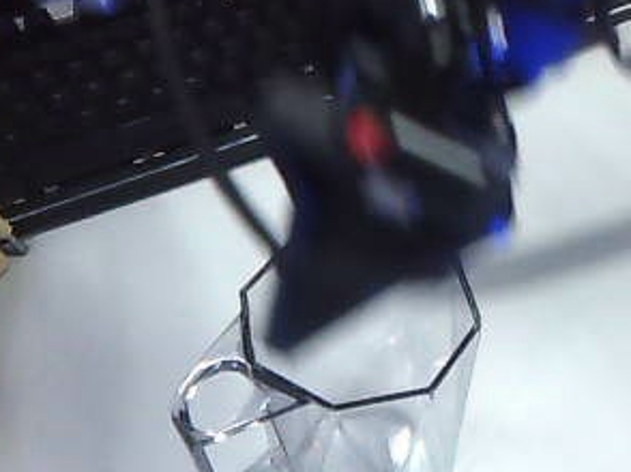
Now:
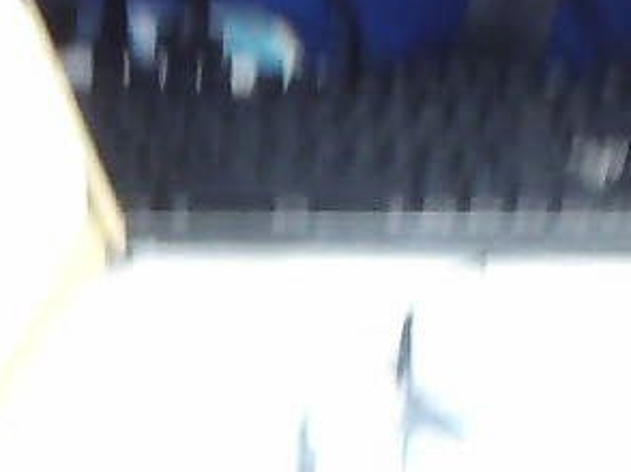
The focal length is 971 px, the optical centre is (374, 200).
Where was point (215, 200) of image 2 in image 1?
[78, 170]
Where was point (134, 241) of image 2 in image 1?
[18, 223]
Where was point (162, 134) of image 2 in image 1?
[10, 118]
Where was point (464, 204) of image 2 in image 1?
hidden
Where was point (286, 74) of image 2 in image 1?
[106, 6]
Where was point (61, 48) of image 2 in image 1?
out of view
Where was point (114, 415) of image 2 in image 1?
[55, 394]
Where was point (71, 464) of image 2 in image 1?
[35, 448]
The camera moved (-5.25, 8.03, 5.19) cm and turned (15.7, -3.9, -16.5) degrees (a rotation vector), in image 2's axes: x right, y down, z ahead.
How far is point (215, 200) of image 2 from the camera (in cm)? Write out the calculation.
Same point in image 1: (78, 170)
Lens distortion: small
Without the rotation = (78, 170) rotated by (-15.7, 3.9, 16.5) degrees = (126, 360)
Shift in y = 360 - 200 = 160 px
Pixels from centre = 360 - 200 = 160 px
Depth = (focal length · move down - pixels from centre · move ahead) / shift = (971 · 8.03 - 160 · 5.19) / 160 = (7797.13 - 830.4) / 160 = 6966.73 / 160 = 43.5 cm
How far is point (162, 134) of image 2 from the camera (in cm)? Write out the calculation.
Same point in image 1: (10, 118)
Lens distortion: small
Without the rotation = (10, 118) rotated by (-15.7, 3.9, 16.5) degrees = (82, 292)
Shift in y = 292 - 134 = 158 px
Pixels from centre = 292 - 200 = 92 px
Depth = (focal length · move down - pixels from centre · move ahead) / shift = (971 · 8.03 - 92 · 5.19) / 158 = (7797.13 - 477.48) / 158 = 7319.65 / 158 = 46.3 cm
